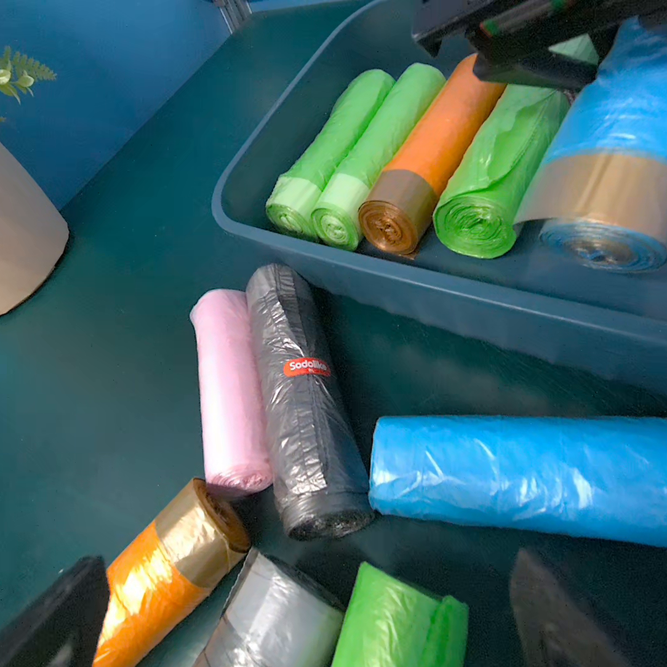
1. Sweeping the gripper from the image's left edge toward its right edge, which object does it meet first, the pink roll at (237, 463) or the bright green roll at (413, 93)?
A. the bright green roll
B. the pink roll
B
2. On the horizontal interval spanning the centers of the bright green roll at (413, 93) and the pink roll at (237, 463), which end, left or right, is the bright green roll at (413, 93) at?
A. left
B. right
B
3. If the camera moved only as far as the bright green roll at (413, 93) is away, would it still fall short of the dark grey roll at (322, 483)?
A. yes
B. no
B
